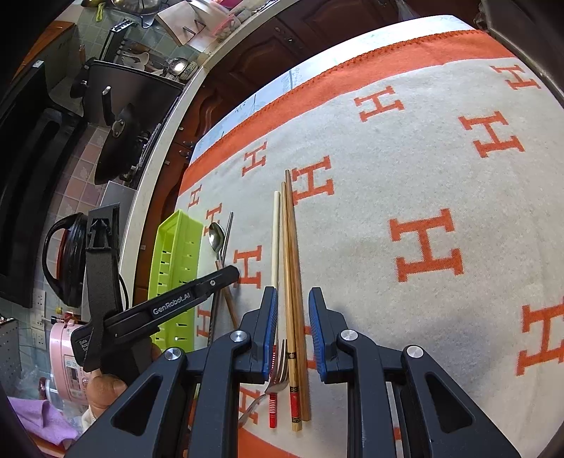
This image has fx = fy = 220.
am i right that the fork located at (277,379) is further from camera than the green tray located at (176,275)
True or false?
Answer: false
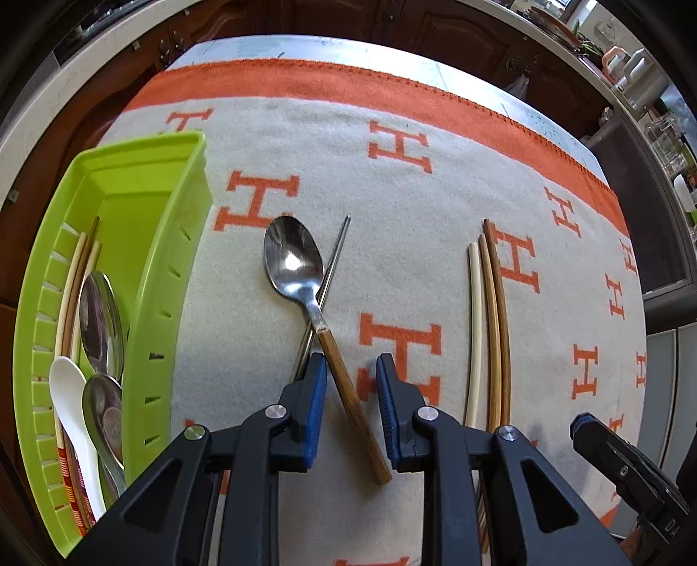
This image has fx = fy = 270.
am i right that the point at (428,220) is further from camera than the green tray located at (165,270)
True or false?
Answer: true
